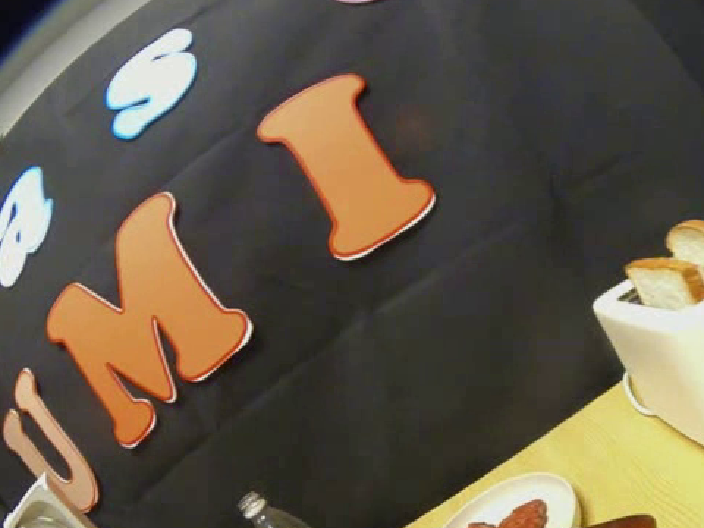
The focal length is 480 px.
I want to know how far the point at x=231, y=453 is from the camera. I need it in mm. The point at x=231, y=453 sits about 684 millimeters away.
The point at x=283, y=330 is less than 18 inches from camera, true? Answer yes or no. No.
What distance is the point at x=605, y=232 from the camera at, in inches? Looks like 23.5 inches.
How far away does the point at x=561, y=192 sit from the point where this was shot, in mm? It's 612 millimeters away.
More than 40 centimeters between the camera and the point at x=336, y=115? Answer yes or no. Yes.
